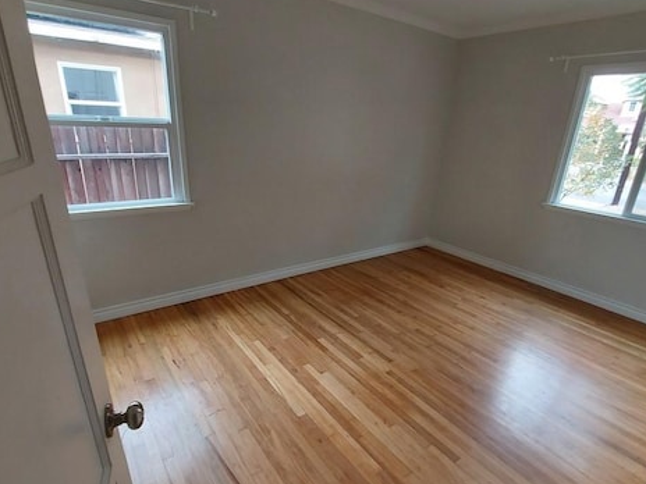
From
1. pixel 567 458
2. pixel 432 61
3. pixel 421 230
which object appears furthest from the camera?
pixel 421 230

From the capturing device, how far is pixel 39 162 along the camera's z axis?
56 cm

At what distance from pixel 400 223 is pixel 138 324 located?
3.00 meters

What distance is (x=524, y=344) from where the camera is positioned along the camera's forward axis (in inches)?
101

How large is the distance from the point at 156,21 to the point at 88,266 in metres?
1.66

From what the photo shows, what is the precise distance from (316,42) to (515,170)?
2332 millimetres

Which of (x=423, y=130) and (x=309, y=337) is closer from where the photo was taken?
(x=309, y=337)

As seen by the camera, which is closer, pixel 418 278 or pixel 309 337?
pixel 309 337

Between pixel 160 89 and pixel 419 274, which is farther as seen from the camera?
pixel 419 274

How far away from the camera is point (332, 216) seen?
12.1 ft

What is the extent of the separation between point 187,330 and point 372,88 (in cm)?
275

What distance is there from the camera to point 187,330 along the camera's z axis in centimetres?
256

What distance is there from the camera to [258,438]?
1.66 metres

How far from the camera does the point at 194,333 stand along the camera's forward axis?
2531 mm

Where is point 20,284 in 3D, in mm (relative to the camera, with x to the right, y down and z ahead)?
(-393, 58, 465)

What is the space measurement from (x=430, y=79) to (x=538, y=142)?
1.29m

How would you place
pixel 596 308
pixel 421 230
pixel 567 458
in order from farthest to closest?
pixel 421 230, pixel 596 308, pixel 567 458

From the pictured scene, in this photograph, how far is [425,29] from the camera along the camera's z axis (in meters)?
3.72

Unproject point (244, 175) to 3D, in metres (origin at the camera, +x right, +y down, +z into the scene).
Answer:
(-0.65, -0.53, 3.00)

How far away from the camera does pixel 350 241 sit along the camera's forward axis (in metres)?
3.95

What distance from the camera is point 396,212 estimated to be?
425cm

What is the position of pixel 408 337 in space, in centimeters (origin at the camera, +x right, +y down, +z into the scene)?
(64, 72, 259)

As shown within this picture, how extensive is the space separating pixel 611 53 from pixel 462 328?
2526 mm
